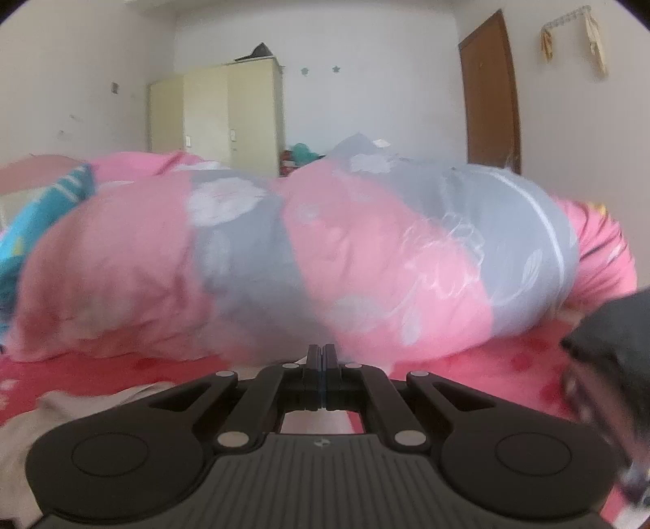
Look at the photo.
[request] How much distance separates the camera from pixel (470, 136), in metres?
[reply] 2.075 m.
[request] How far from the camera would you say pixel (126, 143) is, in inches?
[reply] 64.8 in.
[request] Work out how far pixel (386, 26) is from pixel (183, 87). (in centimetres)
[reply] 173.2 cm.
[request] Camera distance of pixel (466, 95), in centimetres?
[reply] 200.1 cm.
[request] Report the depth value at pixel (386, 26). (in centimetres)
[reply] 187.0 cm.
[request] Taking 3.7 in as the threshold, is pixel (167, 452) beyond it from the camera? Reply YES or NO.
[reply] NO.
